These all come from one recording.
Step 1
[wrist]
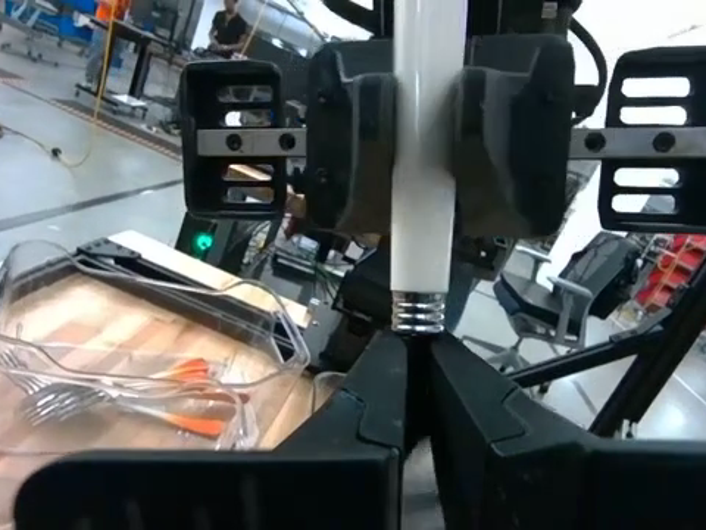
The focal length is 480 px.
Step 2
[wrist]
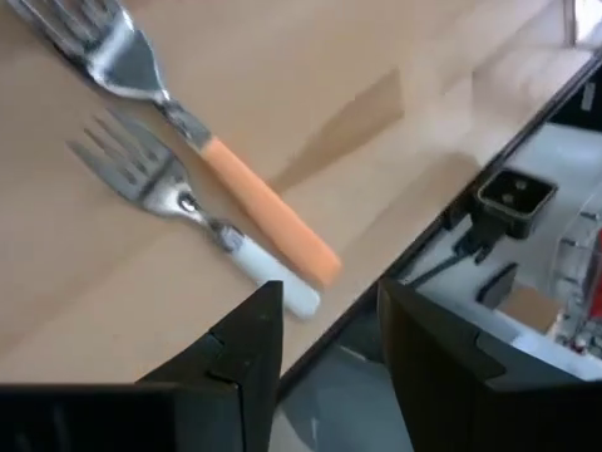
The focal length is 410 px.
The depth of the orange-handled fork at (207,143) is 167 mm.
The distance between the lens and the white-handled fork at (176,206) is 168 mm.
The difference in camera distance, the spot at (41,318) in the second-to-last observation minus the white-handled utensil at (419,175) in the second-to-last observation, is 418 mm.
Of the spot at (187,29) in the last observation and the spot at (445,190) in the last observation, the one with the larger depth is the spot at (445,190) in the last observation.
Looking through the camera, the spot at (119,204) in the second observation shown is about 152 mm away.
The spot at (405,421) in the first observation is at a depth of 68 mm.
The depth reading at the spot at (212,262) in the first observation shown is 1983 mm.
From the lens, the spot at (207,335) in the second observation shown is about 72 mm away.
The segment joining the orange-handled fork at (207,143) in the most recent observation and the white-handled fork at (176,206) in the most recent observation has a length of 29 mm.
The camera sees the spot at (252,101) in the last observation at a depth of 174 mm.
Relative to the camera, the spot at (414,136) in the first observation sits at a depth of 92 mm.
